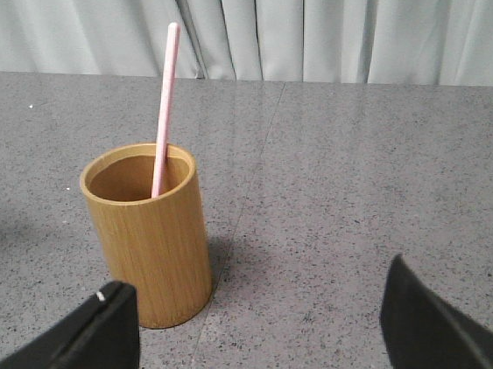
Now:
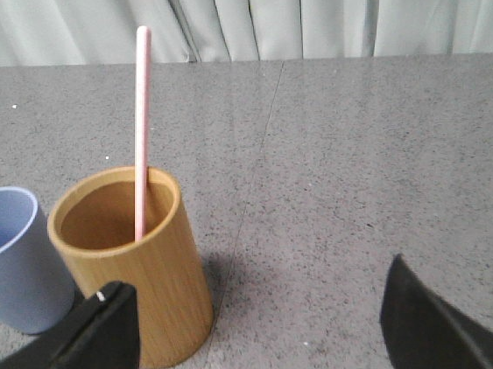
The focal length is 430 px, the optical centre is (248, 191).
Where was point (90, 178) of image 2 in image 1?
[116, 150]
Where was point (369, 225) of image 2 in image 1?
[356, 221]
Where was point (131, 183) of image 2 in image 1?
[151, 157]
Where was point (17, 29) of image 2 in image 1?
[38, 37]
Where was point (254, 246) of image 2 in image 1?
[251, 233]
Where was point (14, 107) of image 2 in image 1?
[30, 107]
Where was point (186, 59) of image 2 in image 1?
[195, 76]
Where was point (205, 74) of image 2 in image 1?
[212, 89]
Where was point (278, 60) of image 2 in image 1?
[280, 81]
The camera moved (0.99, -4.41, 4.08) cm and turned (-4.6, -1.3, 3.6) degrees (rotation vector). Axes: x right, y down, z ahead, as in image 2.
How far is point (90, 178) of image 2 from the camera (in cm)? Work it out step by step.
Same point in image 1: (116, 150)
Lens distortion: small
With the camera's turn undone = (116, 150) rotated by (4.6, 1.3, -3.6) degrees = (122, 123)
Disparity in y = 123 - 178 = -55 px
Pixels from centre = 123 - 191 = -68 px
Depth = (focal length * move down - pixels from centre * move ahead) / disparity = (430 * (-4.41) - (-68) * 4.08) / (-55) = (-1896.3 - (-277.44)) / (-55) = -1618.86 / (-55) = 29.4 cm
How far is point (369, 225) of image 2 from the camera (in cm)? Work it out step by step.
Same point in image 1: (356, 221)
Lens distortion: small
With the camera's turn undone = (356, 221) rotated by (4.6, 1.3, -3.6) degrees = (367, 179)
Disparity in y = 179 - 225 = -46 px
Pixels from centre = 179 - 191 = -12 px
Depth = (focal length * move down - pixels from centre * move ahead) / disparity = (430 * (-4.41) - (-12) * 4.08) / (-46) = (-1896.3 - (-48.96)) / (-46) = -1847.34 / (-46) = 40.2 cm
